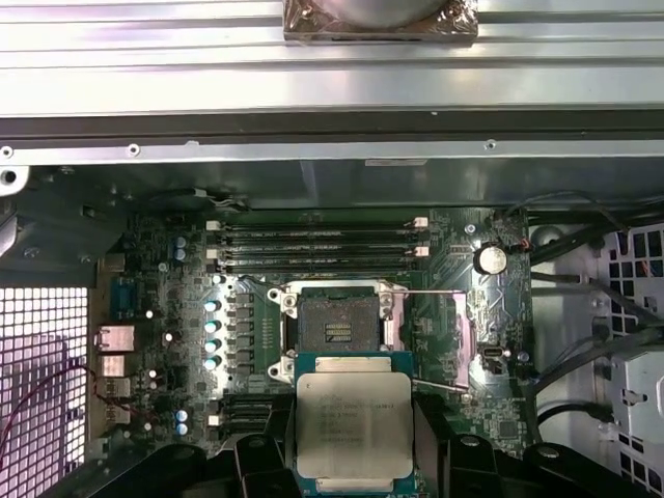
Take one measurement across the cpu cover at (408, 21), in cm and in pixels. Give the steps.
Actual size ≈ 15.7 cm
Opposite edges: (284, 21), (477, 21)
Apparent size = 477 - 284 = 193 px
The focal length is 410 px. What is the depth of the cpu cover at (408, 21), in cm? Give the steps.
Depth = focal length · actual size / apparent size = 410 · 15.7 / 193 = 33.4 cm
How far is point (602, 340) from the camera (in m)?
0.312
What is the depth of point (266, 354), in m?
0.300
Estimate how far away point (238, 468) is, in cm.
10.0
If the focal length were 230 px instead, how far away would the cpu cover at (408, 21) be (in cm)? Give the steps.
Depth = focal length · actual size / apparent size = 230 · 15.7 / 193 = 18.7 cm
